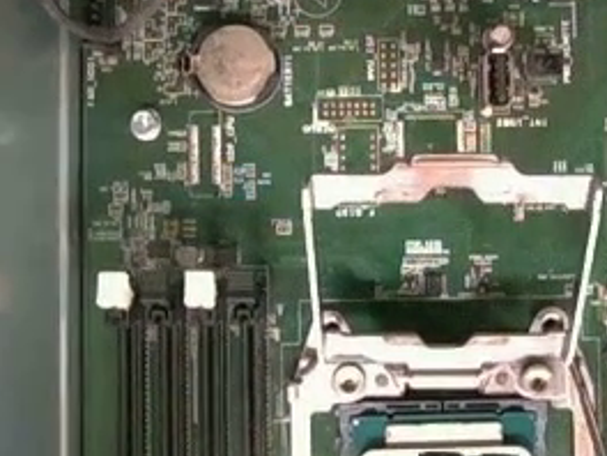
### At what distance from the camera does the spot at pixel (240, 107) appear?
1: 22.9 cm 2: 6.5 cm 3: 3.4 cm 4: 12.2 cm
1

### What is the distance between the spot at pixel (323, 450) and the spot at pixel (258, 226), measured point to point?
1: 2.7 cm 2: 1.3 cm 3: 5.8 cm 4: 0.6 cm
3

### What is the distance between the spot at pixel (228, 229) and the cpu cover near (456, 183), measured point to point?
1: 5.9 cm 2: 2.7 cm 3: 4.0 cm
1

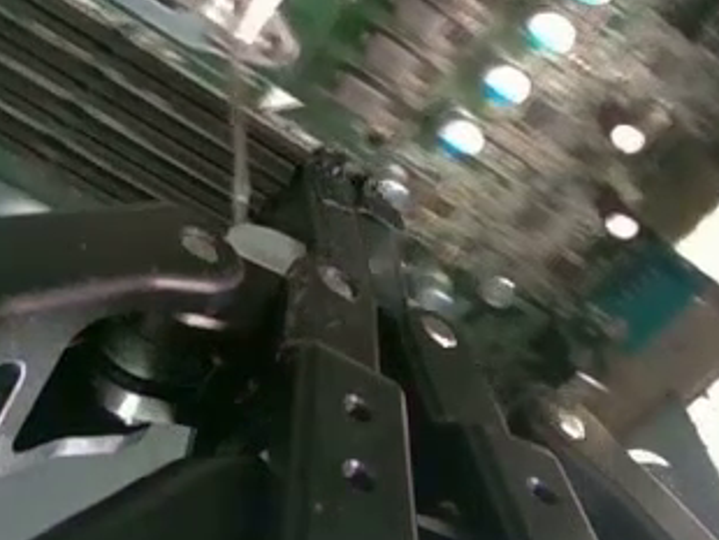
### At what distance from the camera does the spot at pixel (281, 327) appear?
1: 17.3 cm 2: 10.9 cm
2

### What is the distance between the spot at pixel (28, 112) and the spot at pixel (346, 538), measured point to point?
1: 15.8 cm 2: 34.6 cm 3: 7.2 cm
1

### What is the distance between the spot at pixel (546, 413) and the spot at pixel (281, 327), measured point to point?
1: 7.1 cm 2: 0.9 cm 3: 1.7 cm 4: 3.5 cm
4

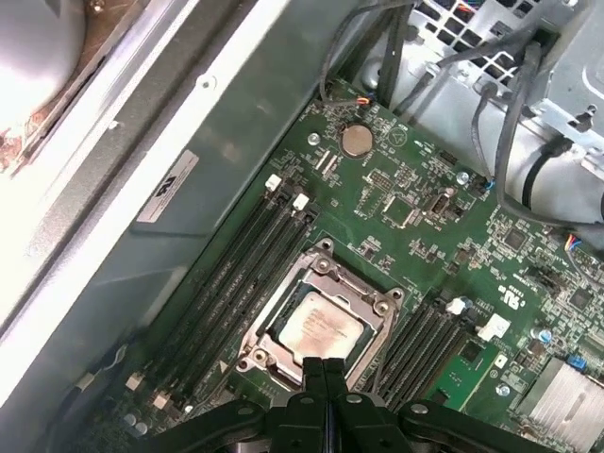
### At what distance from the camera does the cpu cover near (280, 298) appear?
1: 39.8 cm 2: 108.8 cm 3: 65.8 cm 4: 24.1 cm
4

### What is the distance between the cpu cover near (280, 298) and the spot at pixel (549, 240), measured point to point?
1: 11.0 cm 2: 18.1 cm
2

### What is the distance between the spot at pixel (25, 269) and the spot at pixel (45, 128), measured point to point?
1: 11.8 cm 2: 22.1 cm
2

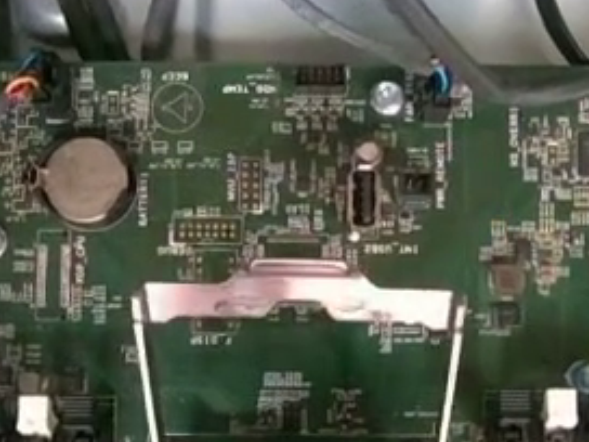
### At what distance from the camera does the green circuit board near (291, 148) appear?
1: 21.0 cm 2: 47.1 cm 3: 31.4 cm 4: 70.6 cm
1

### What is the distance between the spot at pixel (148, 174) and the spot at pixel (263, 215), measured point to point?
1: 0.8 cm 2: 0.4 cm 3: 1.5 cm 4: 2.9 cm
4

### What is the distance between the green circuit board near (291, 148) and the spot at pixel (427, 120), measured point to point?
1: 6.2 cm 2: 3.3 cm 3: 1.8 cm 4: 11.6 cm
2

